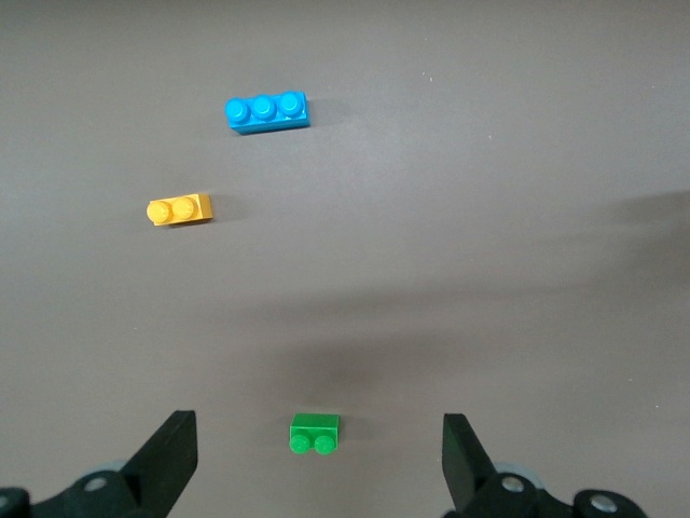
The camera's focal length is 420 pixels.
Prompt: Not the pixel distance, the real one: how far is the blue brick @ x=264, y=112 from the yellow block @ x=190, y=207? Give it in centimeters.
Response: It's about 14.3 centimeters.

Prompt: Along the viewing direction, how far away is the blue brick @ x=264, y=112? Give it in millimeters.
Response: 479 millimeters from the camera.

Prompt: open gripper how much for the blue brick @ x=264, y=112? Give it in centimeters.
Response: 4.4 centimeters or so.

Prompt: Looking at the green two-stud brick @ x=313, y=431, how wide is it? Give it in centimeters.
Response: roughly 4.2 centimeters

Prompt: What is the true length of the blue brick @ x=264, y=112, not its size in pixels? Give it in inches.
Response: I'd guess 3.6 inches.

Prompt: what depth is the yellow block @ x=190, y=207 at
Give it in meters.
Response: Maybe 0.500 meters.

